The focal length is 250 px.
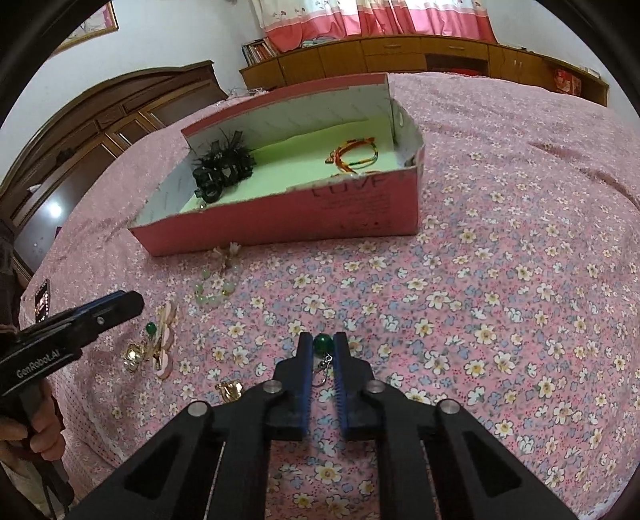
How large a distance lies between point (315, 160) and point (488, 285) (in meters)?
0.212

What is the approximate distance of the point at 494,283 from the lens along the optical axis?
4.32 inches

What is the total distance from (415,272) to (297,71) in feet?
7.654

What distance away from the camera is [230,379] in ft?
0.396

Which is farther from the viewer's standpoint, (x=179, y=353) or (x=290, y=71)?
(x=290, y=71)

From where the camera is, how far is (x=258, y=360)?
0.123 m

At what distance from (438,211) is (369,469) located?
0.161 meters

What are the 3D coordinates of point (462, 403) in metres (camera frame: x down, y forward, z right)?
(0.054, 0.083, 0.061)

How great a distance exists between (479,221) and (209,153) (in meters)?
0.294

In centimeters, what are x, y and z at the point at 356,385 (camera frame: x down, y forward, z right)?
(3.7, 7.9, 1.2)

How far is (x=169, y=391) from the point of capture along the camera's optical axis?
12.6cm

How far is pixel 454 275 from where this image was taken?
12.2 cm

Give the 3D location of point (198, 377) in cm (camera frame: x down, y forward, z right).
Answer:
(6.0, 12.7, -7.4)

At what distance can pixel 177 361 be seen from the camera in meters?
0.139

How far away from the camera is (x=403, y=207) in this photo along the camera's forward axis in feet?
0.460

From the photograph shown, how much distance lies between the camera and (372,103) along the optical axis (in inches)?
8.17

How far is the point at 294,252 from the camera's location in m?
0.167

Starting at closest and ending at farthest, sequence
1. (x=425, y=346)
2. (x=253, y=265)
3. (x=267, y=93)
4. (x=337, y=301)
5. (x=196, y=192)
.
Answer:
1. (x=425, y=346)
2. (x=337, y=301)
3. (x=253, y=265)
4. (x=267, y=93)
5. (x=196, y=192)

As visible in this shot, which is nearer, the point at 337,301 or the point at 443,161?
the point at 337,301

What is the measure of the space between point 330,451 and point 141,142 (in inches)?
41.07

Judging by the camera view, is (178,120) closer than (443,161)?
No

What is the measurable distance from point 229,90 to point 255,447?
2.333 m

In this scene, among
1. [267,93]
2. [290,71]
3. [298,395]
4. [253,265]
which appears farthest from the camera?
[290,71]
